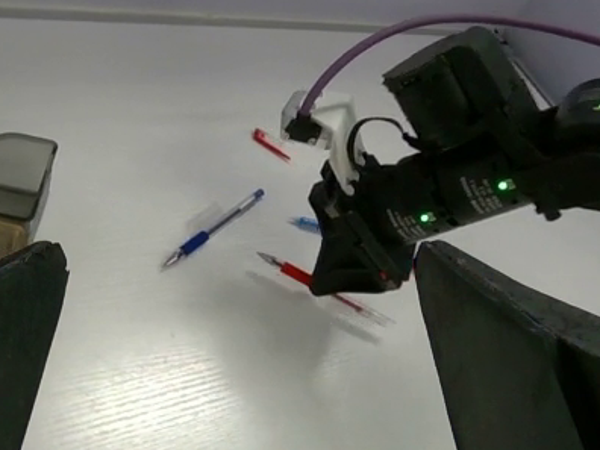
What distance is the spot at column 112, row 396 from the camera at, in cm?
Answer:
Roughly 42.5 centimeters
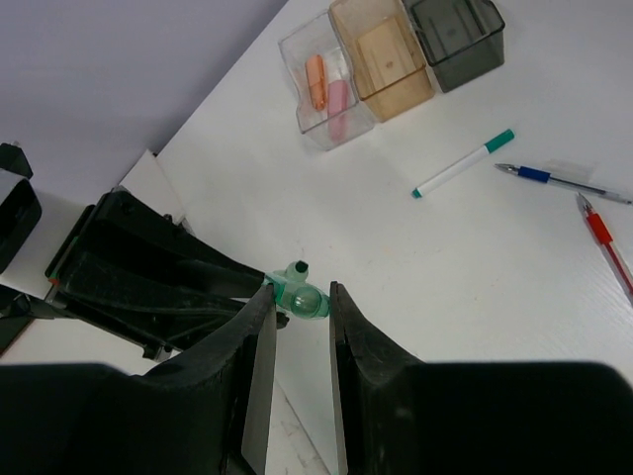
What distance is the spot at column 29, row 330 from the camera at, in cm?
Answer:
Roughly 78.0 centimeters
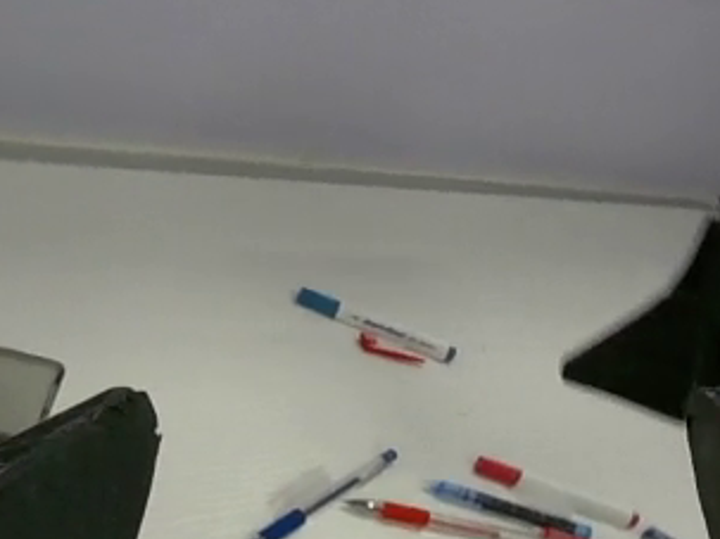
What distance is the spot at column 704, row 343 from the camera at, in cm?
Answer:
Roughly 41.9 centimeters
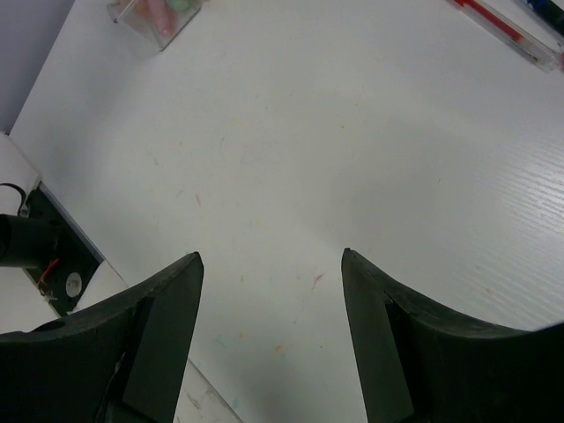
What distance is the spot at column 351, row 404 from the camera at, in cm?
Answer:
Roughly 24.7 centimeters
